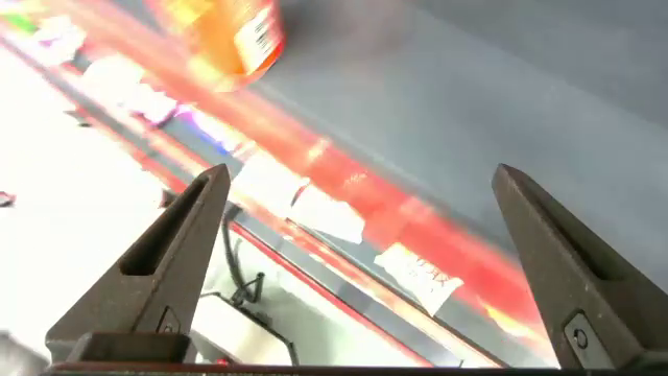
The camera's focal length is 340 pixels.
Distance of pixel 469,139 from the lens in millimetres?
231 millimetres
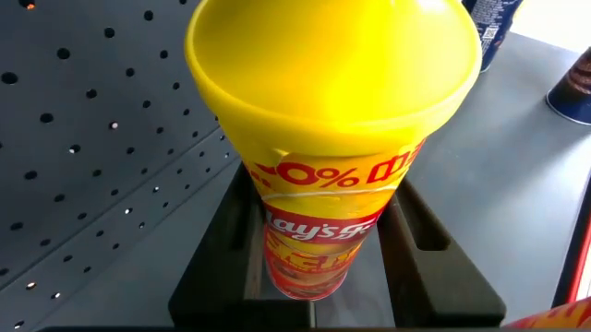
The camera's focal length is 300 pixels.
Distance of pixel 539,98 from the lens in millimetres?
350 millimetres
